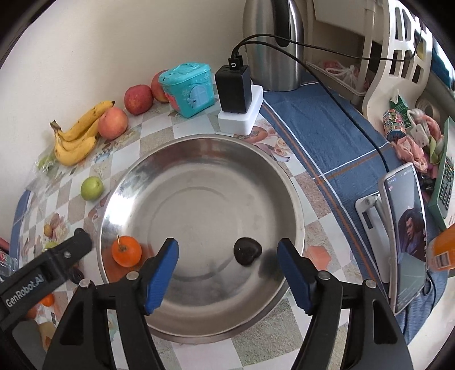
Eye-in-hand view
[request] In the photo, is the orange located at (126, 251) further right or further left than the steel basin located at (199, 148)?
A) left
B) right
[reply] A
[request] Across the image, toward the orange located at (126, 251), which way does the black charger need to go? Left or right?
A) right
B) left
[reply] B
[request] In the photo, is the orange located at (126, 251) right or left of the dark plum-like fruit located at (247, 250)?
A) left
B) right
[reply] A
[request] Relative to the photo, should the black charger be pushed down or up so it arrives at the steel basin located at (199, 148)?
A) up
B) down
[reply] B
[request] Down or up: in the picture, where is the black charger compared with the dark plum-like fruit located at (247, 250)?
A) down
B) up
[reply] B
